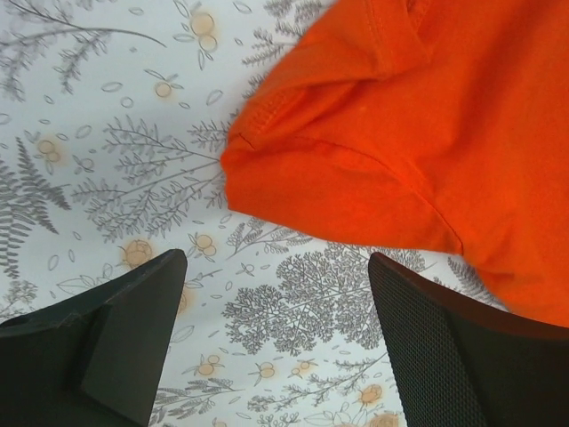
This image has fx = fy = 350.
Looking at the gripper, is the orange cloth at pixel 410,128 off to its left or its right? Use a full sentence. Aligning the TCP with the orange cloth at pixel 410,128 requires a shift to the right.
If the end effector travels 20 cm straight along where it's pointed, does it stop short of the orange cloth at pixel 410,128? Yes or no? No
